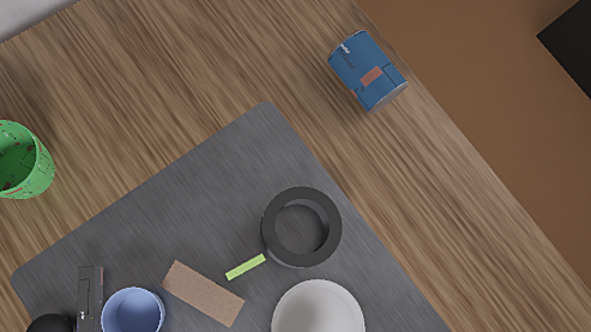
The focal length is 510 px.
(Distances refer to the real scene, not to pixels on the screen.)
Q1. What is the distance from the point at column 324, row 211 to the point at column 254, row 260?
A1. 0.123 m

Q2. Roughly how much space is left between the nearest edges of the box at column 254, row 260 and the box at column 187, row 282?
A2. 0.011 m

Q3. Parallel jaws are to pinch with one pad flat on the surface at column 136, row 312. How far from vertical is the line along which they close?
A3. 0°

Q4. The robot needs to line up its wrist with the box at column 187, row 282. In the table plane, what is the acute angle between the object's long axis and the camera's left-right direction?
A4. 29°

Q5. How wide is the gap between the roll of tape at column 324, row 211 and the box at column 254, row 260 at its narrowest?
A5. 0.013 m

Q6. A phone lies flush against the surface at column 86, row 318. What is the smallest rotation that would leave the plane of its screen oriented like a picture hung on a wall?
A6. 89°

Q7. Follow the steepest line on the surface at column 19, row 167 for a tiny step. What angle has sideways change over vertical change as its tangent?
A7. 90°

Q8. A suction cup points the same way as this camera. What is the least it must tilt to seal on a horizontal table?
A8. 15°

